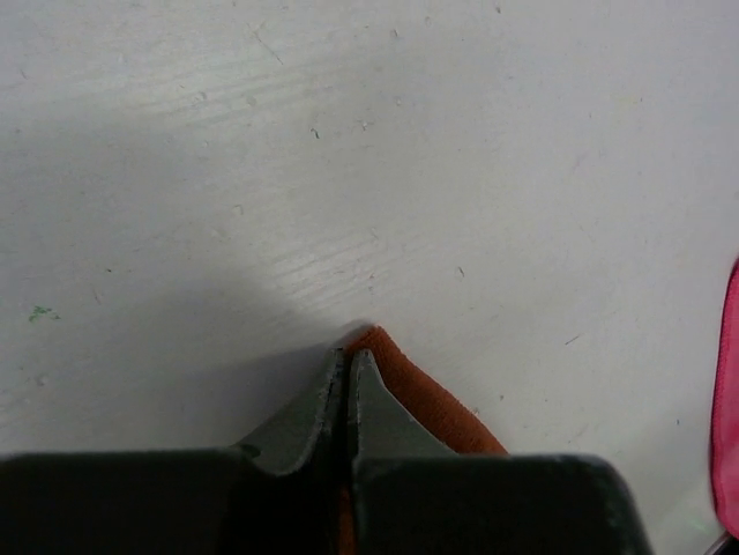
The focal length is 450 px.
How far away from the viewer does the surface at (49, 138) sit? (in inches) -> Roughly 4.1 in
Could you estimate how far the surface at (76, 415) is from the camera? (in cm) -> Roughly 11.9 cm
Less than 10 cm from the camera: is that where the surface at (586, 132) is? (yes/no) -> No
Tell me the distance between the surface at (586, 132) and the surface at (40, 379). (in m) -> Roughly 0.210 m
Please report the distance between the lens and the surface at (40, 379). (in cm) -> Roughly 11.3 cm
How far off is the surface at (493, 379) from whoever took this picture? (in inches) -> Roughly 7.7 in
